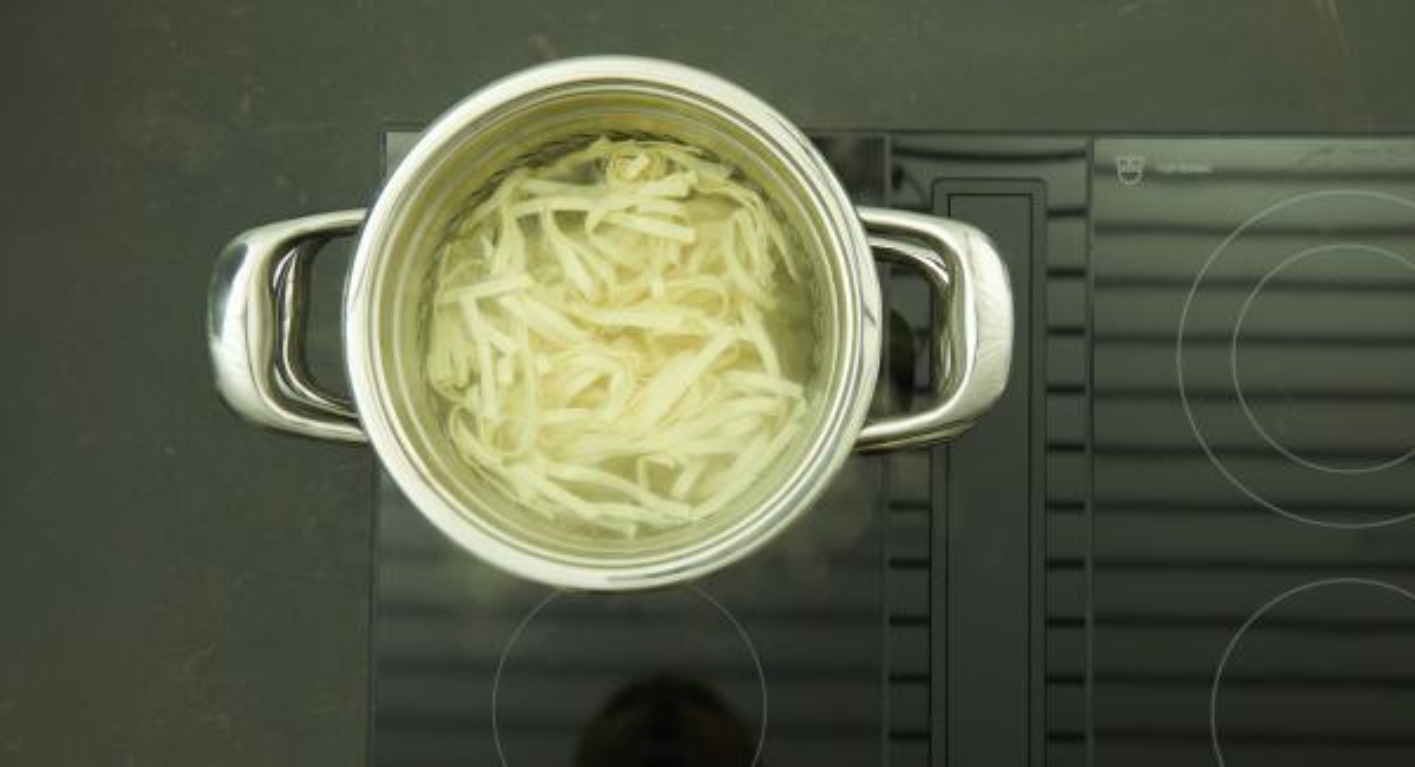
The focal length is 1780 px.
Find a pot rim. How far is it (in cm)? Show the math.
Location: (850, 341)
Edge pixels: (345, 336), (878, 312)
Size in the image = √((878 − 345)² + (336 − 312)²) = 534 px
Actual size ≈ 23.7 cm
Distance from the camera = focal length × actual size / size in the image = 1780 × 23.7 / 534 = 79.0 cm
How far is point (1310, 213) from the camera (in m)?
0.94
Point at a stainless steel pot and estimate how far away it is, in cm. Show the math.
Location: (505, 142)
Edge pixels: (208, 319), (1008, 305)
Size in the image = √((1008 − 208)² + (319 − 305)²) = 800 px
Actual size ≈ 36.3 cm
Distance from the camera = focal length × actual size / size in the image = 1780 × 36.3 / 800 = 80.8 cm
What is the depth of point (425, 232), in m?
0.82
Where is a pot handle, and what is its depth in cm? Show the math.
Location: (953, 331)
Edge pixels: (942, 218), (951, 437)
Size in the image = √((951 − 942)² + (437 − 218)²) = 219 px
Actual size ≈ 10.0 cm
Distance from the camera = focal length × actual size / size in the image = 1780 × 10.0 / 219 = 81.3 cm
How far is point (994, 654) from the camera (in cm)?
91.3
